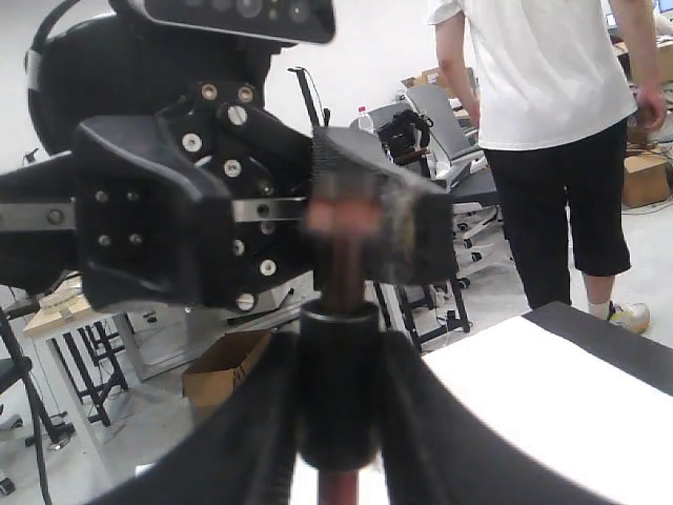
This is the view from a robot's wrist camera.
Prompt: Next, the distance between pixel 415,375 and pixel 269,53. Give it in centimeters. Round it. Number only.
Response: 14

Prompt: Report the depth value at pixel 620,96. Give it in centimeters. Round it. Number only.
Response: 132

Prompt: Has pixel 350,418 got more than 6 centimetres of space between it and the camera?
Response: yes

Prompt: Tell me the distance from the viewpoint to pixel 415,375. Give it in centimeters. Round it. Number only.
Response: 10

Prompt: Which one is more in the foreground, pixel 269,53 or pixel 498,43?
Response: pixel 269,53

Prompt: Let me know whether pixel 223,156 is farther from the camera than 40 centimetres.
Response: no

